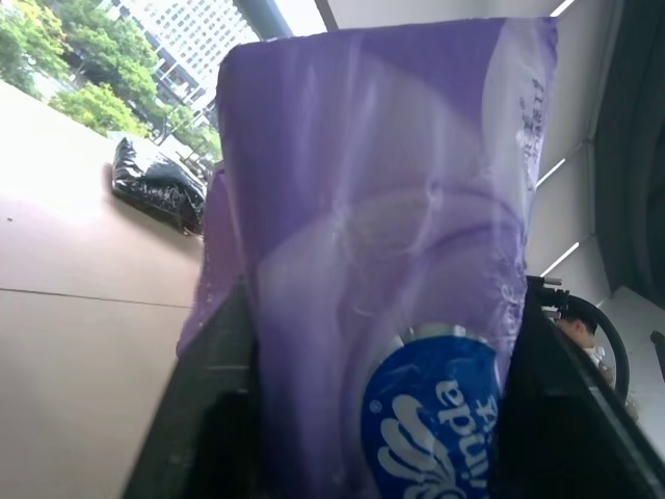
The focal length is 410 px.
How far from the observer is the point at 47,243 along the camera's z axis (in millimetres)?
358

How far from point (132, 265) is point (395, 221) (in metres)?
0.451

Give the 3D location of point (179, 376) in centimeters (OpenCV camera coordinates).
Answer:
(-2.2, 1.8, 5.9)

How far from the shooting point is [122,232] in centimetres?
48.4

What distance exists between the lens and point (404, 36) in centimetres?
6.0

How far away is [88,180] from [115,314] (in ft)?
0.805

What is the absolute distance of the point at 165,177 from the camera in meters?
0.584

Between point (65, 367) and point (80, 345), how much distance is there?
27 mm

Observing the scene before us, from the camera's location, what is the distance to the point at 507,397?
0.063m

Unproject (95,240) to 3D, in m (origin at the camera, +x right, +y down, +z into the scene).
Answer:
(-0.248, -0.010, 0.423)

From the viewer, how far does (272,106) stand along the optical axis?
0.061 meters

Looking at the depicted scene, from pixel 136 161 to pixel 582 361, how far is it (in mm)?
615

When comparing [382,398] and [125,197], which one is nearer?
[382,398]

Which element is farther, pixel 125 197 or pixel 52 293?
pixel 125 197

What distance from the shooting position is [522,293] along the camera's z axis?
0.201ft

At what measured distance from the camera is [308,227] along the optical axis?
0.061 m

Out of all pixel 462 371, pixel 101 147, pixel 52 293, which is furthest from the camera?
pixel 101 147

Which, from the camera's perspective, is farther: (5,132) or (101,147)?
(101,147)

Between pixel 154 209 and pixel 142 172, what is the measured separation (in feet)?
0.180

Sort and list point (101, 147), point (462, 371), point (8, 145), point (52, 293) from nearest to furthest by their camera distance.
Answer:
point (462, 371), point (52, 293), point (8, 145), point (101, 147)

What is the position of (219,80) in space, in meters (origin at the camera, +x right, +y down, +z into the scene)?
(-0.018, -0.026, 0.063)

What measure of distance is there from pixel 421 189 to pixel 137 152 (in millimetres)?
633

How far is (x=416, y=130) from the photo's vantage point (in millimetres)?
60
